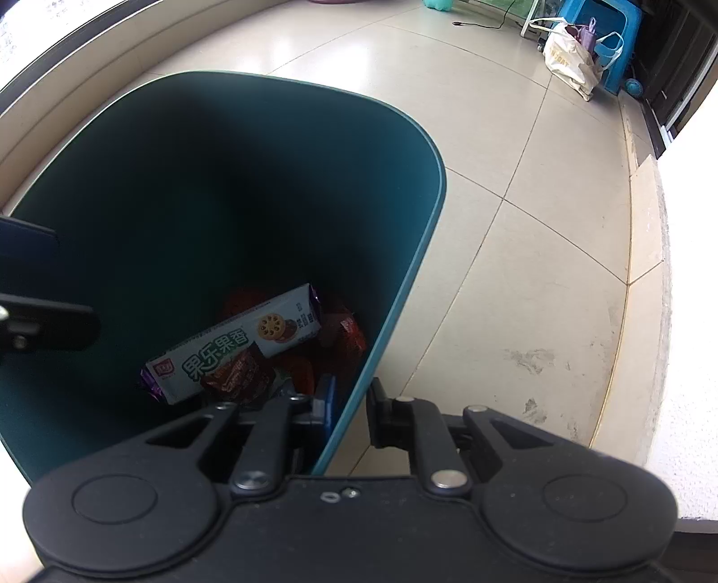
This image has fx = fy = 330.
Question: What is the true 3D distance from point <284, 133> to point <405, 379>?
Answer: 11.7 inches.

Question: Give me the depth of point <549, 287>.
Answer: 17.3 inches.

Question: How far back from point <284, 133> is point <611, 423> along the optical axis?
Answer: 6.3 inches.

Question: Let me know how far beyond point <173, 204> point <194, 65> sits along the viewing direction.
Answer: 17.6 inches.

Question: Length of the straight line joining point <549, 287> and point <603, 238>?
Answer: 8.0 inches.

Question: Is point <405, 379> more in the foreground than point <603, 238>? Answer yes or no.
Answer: Yes.

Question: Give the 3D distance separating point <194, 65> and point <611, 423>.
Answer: 47.3 inches.

